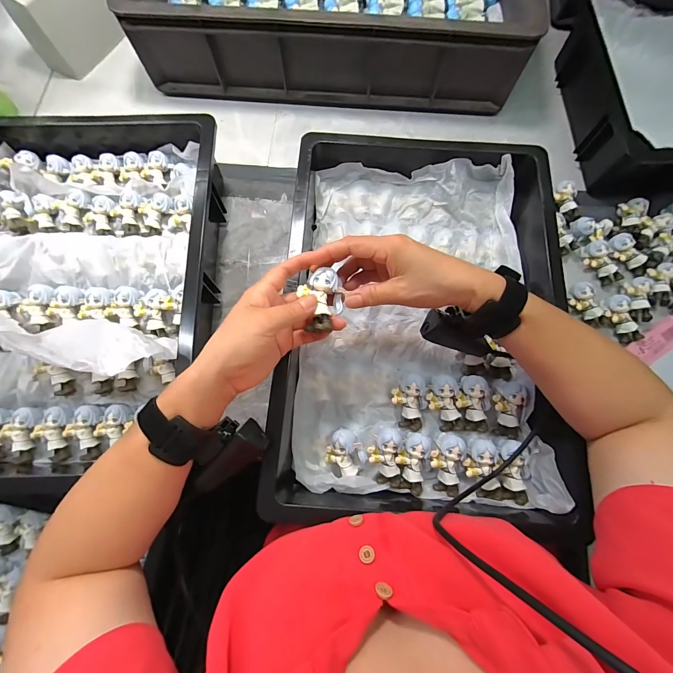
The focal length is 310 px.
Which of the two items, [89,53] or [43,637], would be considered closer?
[43,637]

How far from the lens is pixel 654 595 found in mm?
166

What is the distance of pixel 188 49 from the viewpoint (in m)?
0.430

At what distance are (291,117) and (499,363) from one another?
0.476 m

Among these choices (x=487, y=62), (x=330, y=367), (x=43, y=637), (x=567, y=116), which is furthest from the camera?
(x=567, y=116)

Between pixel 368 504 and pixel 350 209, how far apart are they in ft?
1.183

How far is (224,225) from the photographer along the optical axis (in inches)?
17.46

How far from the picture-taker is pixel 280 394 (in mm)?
309

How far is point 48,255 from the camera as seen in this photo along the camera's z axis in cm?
36.9

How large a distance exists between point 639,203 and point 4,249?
0.777 m

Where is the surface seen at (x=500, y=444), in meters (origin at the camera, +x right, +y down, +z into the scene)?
(0.179, 0.117, 0.341)

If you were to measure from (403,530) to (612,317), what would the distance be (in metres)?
0.358

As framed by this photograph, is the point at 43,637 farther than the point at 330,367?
No

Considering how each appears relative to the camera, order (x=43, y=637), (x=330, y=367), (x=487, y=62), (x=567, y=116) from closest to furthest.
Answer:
(x=43, y=637), (x=330, y=367), (x=487, y=62), (x=567, y=116)

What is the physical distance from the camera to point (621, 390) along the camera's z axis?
247mm

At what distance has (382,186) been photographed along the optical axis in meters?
0.429

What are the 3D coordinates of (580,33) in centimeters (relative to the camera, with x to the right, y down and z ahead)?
(34.1, -42.5, 43.8)

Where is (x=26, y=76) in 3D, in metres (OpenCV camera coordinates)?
(-0.488, -0.410, 0.493)

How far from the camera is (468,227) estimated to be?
0.416m

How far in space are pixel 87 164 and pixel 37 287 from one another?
0.171 metres

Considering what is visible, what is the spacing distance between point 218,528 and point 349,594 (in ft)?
1.217

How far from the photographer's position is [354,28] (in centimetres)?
40.1

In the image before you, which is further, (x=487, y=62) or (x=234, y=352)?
(x=487, y=62)
